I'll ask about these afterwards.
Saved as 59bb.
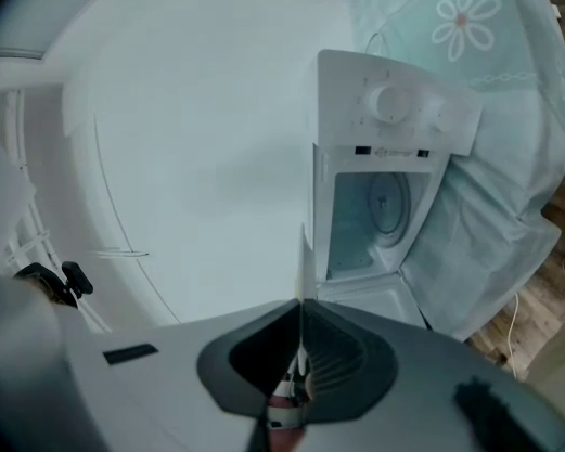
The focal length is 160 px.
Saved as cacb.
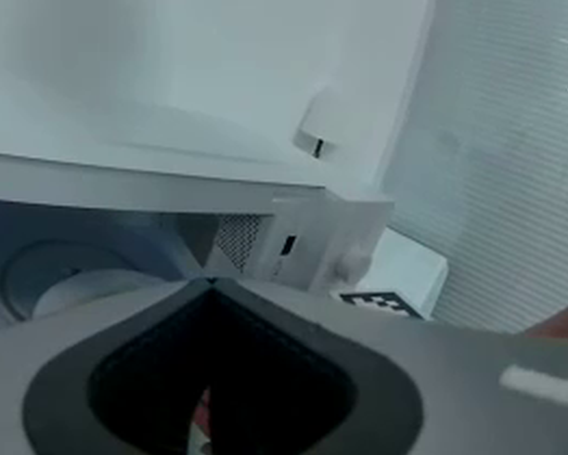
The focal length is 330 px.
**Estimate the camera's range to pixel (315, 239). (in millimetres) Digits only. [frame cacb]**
335

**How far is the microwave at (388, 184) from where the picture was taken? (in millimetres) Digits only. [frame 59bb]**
331

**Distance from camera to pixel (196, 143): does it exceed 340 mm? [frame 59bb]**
Yep.

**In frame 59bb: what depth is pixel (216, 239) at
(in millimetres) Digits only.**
809

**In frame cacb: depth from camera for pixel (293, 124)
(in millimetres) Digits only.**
1029

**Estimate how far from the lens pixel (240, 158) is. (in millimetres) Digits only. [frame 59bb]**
621

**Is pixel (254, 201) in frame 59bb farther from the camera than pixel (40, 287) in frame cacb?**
Yep.

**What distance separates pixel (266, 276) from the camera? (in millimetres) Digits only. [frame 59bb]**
924

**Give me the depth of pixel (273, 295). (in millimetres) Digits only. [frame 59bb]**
1007

